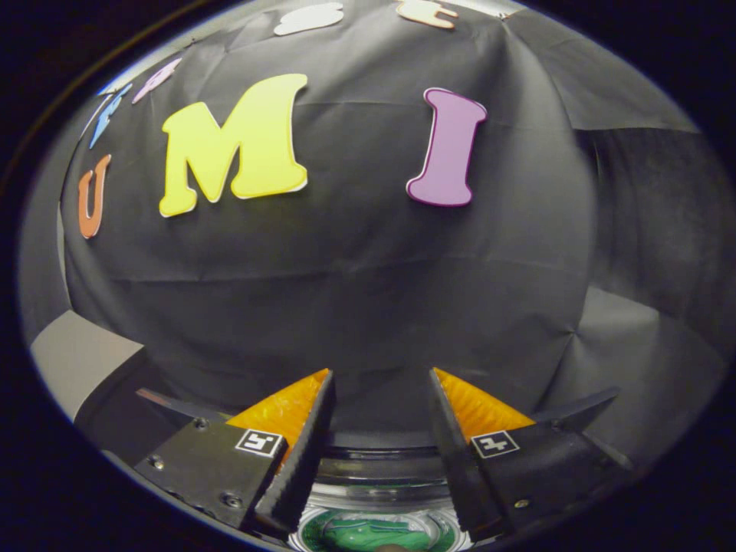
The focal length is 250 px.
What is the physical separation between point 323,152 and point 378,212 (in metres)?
0.17

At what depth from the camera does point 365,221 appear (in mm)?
468

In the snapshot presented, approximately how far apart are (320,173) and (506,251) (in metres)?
0.43

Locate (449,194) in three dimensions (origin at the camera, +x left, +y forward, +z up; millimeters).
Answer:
(-162, 456, 191)

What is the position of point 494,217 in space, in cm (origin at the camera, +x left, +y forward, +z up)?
(-27.3, 47.6, 14.9)

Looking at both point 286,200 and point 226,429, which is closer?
point 226,429

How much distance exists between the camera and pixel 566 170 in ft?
1.12

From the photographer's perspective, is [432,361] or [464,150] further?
[432,361]

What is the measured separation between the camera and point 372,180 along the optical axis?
1.419ft

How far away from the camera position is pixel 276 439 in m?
0.07

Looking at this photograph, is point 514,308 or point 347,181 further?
point 514,308

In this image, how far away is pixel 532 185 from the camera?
0.41 meters

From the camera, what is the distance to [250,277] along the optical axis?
1.617 ft

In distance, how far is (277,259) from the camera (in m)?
0.48

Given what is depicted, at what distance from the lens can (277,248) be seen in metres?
0.47

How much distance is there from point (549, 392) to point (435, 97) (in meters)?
0.85

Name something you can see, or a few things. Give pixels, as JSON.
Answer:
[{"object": "washing machine", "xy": [379, 479]}]

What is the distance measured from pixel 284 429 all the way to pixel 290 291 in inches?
18.14
